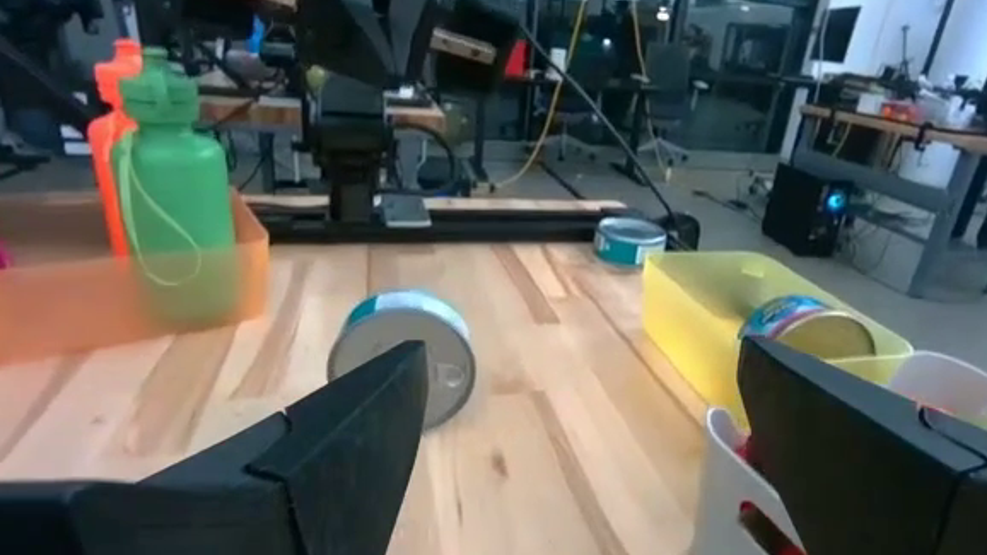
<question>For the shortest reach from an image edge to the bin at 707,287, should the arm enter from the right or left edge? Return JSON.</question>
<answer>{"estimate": "right"}</answer>
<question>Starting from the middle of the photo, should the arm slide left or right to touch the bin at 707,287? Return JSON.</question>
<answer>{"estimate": "right"}</answer>
